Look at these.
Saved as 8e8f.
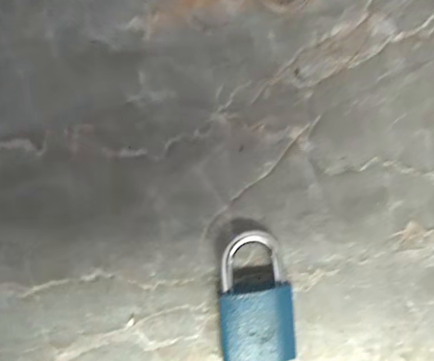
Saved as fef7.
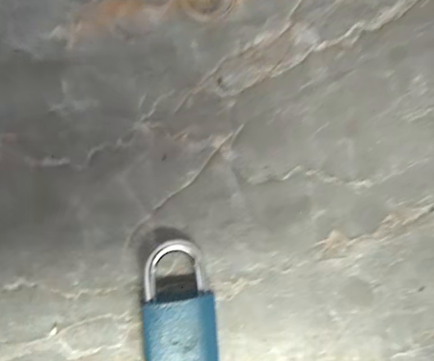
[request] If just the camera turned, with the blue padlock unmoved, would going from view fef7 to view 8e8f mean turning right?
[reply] No
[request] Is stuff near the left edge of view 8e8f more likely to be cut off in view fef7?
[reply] Yes
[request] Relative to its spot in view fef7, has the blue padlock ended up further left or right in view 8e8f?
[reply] Right
